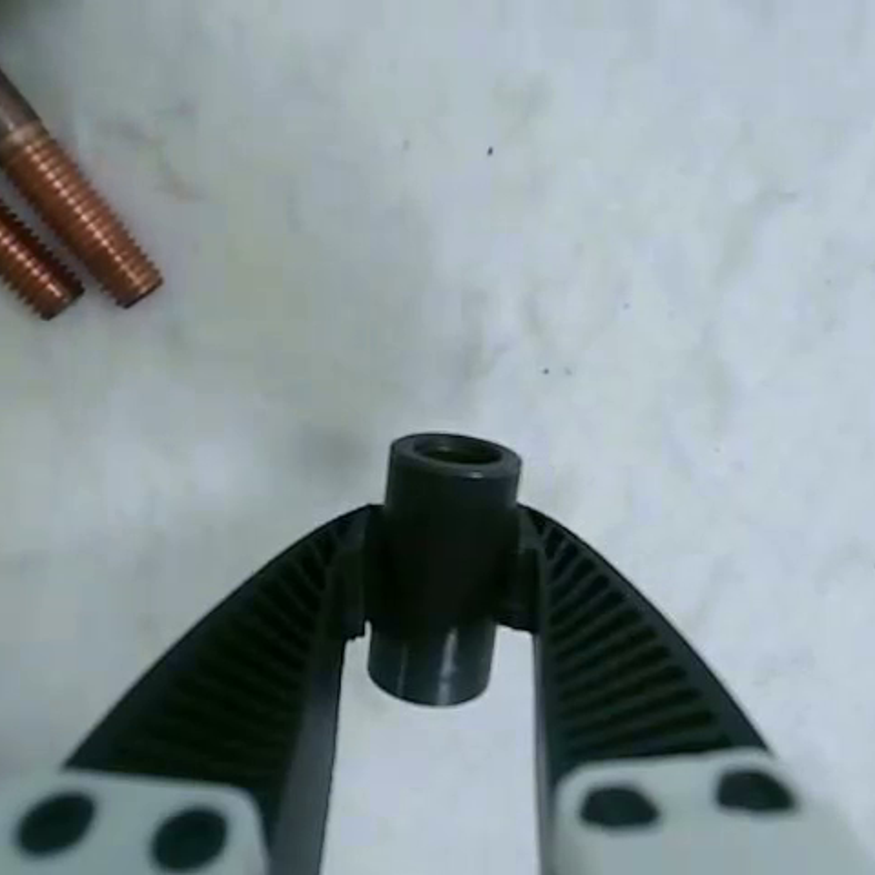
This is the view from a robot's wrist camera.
Please report the distance between the lens and the black sleeve @ x=452, y=478.
11.6cm.
Would you mind estimating how wide the black sleeve @ x=452, y=478 is?
2.1cm.
Please, the length of the black sleeve @ x=452, y=478?
4.2cm.
